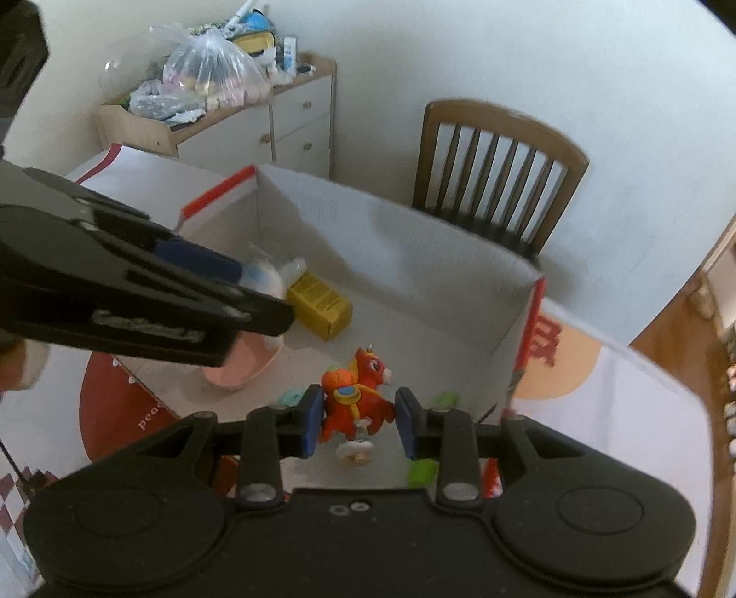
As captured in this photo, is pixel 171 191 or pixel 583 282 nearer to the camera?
pixel 171 191

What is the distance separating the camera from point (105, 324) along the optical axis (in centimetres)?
6.7

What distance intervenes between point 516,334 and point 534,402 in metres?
0.101

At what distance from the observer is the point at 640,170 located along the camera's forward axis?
0.621 meters

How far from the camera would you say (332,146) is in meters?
1.052

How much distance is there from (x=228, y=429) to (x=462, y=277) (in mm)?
227

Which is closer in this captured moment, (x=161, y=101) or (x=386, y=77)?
(x=161, y=101)

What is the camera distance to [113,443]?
224 millimetres

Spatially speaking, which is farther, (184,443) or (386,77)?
(386,77)

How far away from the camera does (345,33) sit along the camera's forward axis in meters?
0.735

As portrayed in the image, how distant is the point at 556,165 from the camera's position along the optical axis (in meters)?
0.750

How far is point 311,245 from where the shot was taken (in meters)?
0.329

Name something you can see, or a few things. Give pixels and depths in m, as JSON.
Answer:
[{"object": "yellow carton", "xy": [322, 304], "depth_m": 0.289}, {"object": "plastic bag", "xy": [212, 69], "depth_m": 0.534}]

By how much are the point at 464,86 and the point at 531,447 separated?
940mm

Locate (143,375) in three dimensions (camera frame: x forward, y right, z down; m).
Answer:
(0.262, -0.199, 0.055)

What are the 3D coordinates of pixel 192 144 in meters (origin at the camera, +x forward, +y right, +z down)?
(0.544, -0.328, -0.331)

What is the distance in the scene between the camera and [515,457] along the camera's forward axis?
7.1 cm

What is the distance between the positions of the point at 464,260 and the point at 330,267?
0.137m
